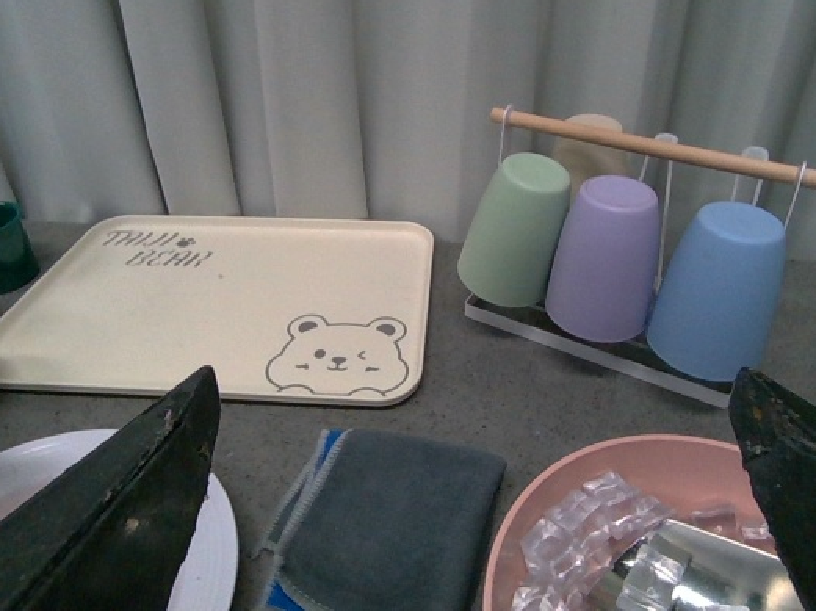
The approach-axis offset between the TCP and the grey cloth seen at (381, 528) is 15.7 centimeters.
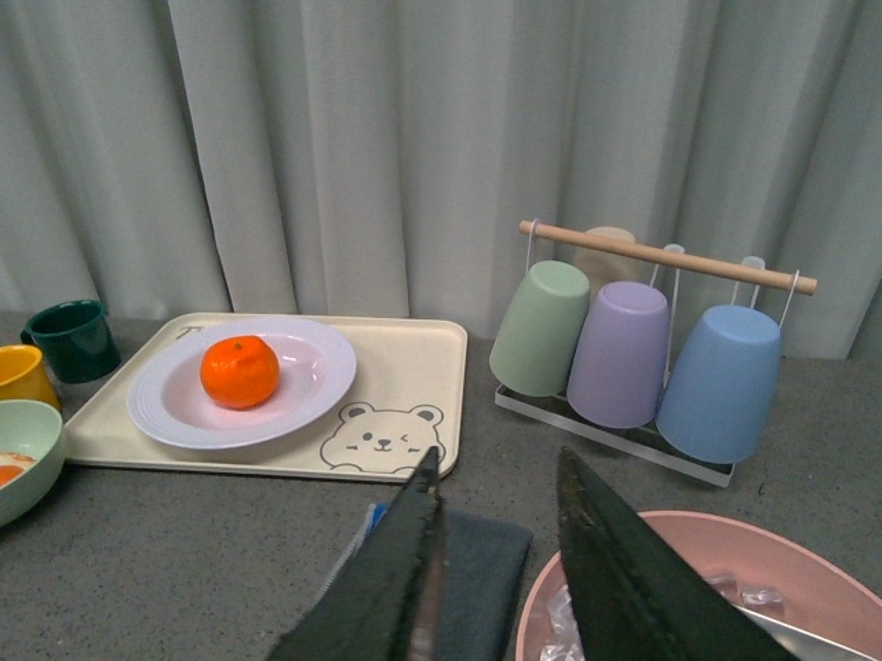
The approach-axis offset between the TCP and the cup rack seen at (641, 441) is 31.4 centimeters.
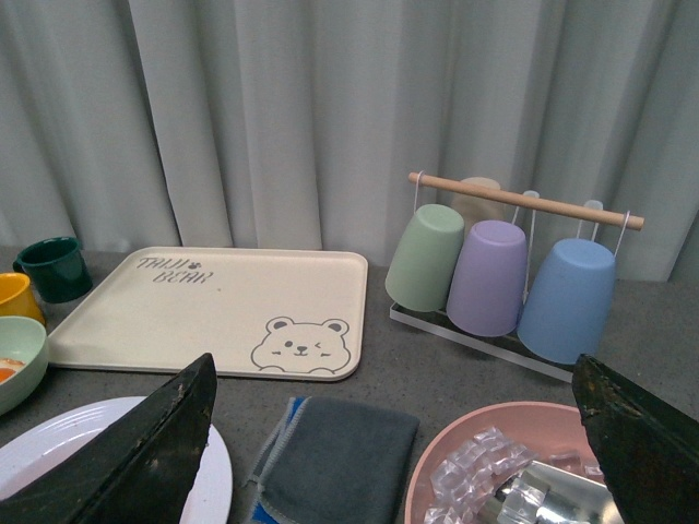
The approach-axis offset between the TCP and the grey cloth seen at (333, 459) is 16.4 centimeters.
